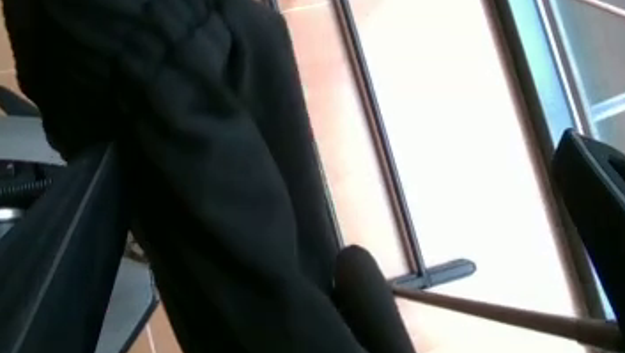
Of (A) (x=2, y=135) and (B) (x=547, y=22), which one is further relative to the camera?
(B) (x=547, y=22)

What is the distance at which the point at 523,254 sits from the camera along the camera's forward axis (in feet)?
3.99

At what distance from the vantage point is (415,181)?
122.1 centimetres

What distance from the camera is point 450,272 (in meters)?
1.20

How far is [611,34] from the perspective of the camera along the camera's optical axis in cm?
125.4

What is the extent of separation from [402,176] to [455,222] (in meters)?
0.15

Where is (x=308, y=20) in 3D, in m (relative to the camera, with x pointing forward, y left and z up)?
(1.253, 0.010, 0.341)

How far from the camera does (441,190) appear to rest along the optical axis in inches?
48.15

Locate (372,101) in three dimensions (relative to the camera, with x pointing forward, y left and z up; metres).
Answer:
(1.233, -0.127, 0.160)

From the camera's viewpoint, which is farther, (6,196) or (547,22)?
(547,22)

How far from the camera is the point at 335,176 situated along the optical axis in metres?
1.22

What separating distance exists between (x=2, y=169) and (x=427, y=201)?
31.96 inches

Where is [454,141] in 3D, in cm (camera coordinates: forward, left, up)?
(124.0, -30.4, 7.6)

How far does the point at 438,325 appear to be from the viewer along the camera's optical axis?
1.19 metres

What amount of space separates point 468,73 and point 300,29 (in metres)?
0.38

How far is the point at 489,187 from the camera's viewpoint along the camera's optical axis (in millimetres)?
1232

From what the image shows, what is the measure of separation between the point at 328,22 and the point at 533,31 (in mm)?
464

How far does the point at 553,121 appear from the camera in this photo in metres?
1.26

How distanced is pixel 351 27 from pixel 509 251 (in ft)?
1.93

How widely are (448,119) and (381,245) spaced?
0.31 metres
